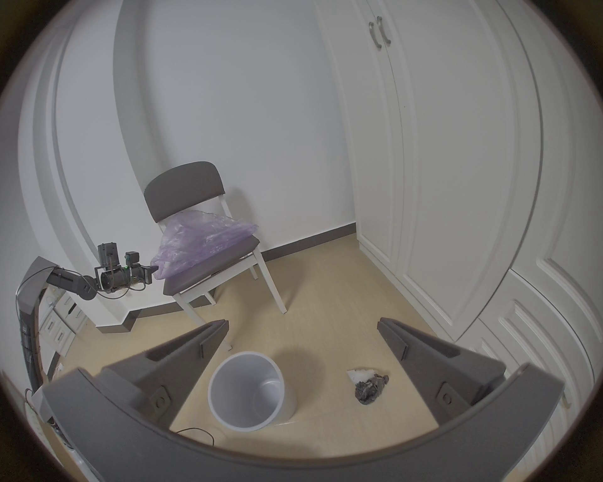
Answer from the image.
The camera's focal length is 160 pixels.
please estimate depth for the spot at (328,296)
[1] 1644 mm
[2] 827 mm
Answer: 2
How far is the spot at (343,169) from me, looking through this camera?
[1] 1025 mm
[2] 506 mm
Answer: 1
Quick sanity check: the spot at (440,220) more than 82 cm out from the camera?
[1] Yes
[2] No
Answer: 2
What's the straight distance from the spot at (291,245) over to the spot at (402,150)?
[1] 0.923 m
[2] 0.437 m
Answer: 1
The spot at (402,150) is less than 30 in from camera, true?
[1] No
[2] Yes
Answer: 2
